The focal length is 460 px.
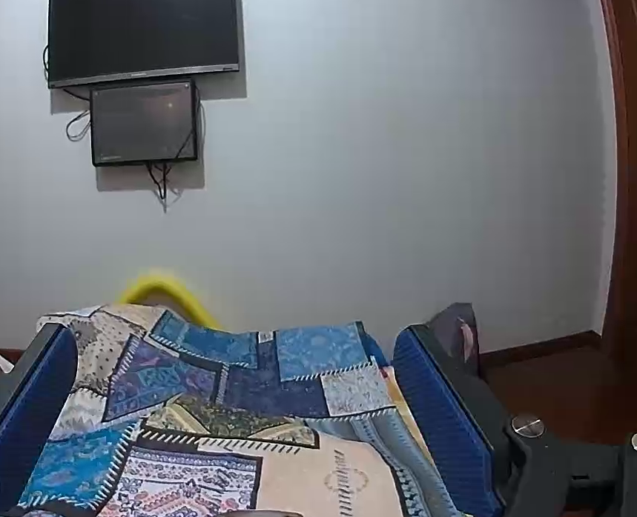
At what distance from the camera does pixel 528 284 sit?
1.950m

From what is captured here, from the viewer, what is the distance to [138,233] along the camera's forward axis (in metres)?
1.635

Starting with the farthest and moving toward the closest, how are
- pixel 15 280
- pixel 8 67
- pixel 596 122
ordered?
pixel 596 122, pixel 15 280, pixel 8 67

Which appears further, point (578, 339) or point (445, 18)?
point (578, 339)

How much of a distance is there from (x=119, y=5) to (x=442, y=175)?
1.403 meters

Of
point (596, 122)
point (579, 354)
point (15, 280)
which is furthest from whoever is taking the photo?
point (579, 354)

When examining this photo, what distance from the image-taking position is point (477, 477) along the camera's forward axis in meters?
0.099

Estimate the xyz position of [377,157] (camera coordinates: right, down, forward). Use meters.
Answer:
(0.232, -0.378, 1.713)

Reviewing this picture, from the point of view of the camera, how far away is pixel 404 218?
178.0cm

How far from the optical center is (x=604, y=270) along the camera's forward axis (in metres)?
1.980

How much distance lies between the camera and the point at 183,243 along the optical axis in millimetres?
1669

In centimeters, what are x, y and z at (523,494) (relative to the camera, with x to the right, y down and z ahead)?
(4.6, 5.0, 8.2)

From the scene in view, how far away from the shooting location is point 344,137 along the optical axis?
5.500 ft

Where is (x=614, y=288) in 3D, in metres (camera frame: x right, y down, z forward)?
(1.472, 0.184, 1.915)

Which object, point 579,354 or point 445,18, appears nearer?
point 445,18

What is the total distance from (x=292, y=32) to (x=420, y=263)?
1.026 m

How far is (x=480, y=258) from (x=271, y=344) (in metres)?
1.151

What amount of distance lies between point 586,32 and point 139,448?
2381mm

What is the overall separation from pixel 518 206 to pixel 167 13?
1614 mm

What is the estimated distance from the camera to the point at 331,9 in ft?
5.139

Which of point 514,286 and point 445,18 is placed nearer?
point 445,18

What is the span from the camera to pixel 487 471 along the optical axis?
9.6cm

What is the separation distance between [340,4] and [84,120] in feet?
3.555
